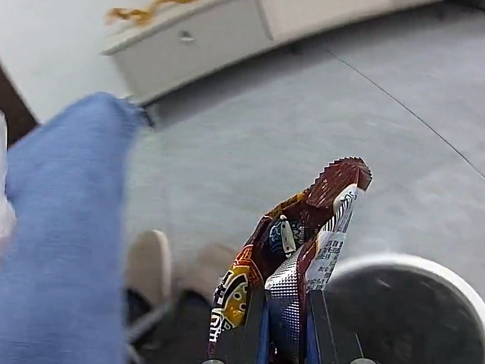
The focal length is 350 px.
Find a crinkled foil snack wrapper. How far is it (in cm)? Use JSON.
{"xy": [319, 212], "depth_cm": 12.7}
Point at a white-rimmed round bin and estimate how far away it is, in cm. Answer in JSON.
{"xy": [416, 316], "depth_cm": 40.8}
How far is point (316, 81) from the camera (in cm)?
124.8
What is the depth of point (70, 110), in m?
0.46
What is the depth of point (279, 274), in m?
0.11
